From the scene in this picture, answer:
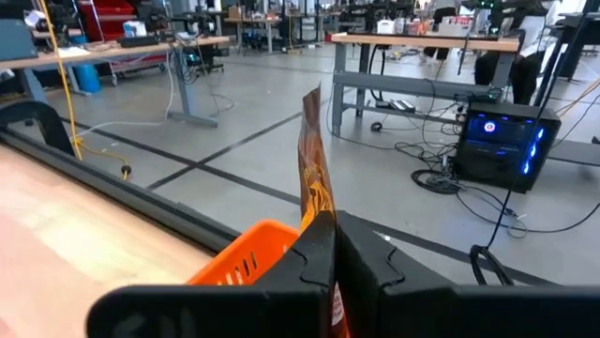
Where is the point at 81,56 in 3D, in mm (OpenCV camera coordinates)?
(-1313, -675, 1785)

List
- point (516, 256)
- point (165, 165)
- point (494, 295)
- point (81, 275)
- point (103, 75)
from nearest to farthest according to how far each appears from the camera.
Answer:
point (494, 295)
point (81, 275)
point (516, 256)
point (165, 165)
point (103, 75)

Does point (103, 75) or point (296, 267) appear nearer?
point (296, 267)

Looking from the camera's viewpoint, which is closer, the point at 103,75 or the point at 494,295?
the point at 494,295

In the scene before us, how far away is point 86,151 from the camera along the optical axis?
2397 mm

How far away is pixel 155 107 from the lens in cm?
338.1

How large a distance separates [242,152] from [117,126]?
143.1cm

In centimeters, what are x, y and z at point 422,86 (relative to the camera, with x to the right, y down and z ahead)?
(86.4, -59.6, 215.6)

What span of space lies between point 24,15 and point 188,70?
1.216 m

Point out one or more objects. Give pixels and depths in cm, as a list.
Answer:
- orange tray [249, 253]: 18.0 cm
- thin orange-brown packet [312, 161]: 11.7 cm

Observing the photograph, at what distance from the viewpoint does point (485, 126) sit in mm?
1853

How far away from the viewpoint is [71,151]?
54.0 cm

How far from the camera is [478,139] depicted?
6.239 feet

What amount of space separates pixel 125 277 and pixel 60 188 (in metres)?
0.188

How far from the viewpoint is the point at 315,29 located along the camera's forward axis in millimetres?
6376

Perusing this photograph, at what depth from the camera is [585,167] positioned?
6.903ft

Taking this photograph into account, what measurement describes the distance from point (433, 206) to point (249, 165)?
123.8 centimetres

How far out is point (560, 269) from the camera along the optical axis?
130.7cm
